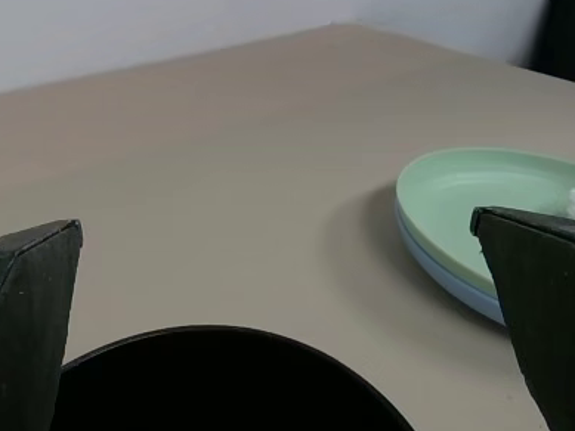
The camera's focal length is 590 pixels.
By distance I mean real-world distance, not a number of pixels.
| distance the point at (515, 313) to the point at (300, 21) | 29 inches. |
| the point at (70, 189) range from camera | 15 inches. |
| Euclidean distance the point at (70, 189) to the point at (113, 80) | 9 inches. |
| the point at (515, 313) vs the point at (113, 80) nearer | The point at (515, 313). |
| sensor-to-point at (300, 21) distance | 31 inches. |
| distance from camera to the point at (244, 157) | 18 inches. |
